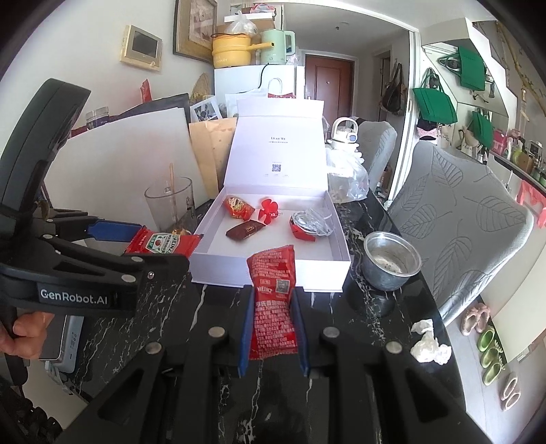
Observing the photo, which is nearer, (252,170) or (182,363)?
(182,363)

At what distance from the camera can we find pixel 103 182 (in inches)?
10.50

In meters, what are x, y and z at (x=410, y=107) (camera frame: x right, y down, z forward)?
(1.296, -1.209, 1.365)

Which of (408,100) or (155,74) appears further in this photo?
(408,100)

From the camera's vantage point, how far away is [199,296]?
277 millimetres

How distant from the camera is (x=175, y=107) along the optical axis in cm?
40.4

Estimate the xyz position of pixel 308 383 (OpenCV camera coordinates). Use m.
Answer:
(0.039, 0.158, 0.184)

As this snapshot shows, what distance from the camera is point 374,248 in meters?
0.32

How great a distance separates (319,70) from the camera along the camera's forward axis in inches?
115.84

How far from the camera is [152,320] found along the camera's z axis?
23.7 centimetres

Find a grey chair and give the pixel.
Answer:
(461,222)

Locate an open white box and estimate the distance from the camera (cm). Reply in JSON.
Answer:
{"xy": [239, 273], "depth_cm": 27.7}

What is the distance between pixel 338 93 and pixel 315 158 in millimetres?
3949

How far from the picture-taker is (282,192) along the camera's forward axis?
43.9 cm

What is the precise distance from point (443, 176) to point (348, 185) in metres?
0.29

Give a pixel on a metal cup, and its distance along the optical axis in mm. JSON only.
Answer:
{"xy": [392, 261], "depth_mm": 315}

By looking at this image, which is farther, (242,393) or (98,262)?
(242,393)

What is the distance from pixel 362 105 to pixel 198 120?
11.317 feet

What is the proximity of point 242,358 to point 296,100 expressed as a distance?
54.8 centimetres

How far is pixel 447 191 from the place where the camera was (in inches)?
15.27
